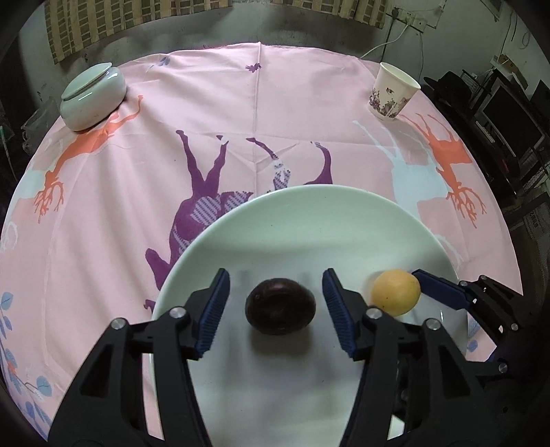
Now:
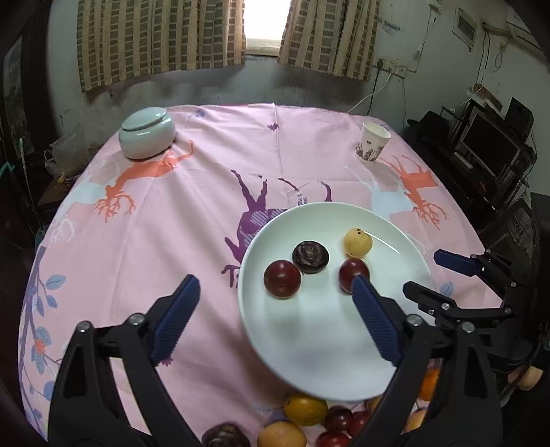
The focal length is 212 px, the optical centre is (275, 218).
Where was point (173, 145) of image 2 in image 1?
[121, 105]
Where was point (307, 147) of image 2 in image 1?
[298, 92]
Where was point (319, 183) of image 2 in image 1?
[313, 146]
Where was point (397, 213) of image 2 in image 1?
[428, 201]
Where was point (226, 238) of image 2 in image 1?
[149, 250]
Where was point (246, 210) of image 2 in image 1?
[189, 195]
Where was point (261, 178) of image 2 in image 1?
[220, 139]
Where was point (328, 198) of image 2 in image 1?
[325, 174]
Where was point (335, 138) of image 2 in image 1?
[340, 82]
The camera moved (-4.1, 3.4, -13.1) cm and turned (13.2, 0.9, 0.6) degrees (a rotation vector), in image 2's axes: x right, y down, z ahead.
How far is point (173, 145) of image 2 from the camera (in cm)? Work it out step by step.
In image 1: (121, 105)
Lens distortion: too large to triangulate
Depth by eye ≈ 42.2 cm
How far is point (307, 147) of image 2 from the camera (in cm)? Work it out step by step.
In image 1: (298, 92)
Lens distortion: too large to triangulate
Depth by eye ≈ 45.3 cm
